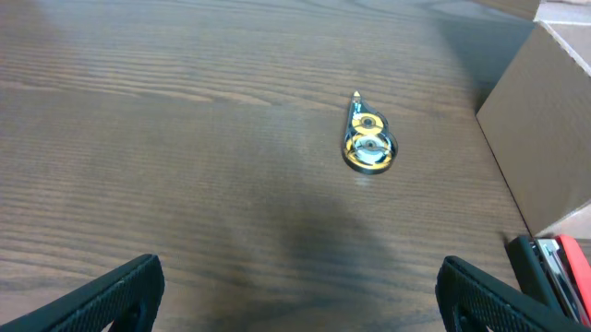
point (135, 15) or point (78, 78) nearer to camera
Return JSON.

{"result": "point (78, 78)"}

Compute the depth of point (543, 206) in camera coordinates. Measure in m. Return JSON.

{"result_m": 0.212}

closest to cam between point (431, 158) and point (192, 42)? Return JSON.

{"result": "point (431, 158)"}

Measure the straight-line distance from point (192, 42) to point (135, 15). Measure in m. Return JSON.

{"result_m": 0.112}

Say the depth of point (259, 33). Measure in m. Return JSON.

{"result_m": 0.384}

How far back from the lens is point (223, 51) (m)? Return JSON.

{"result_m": 0.359}

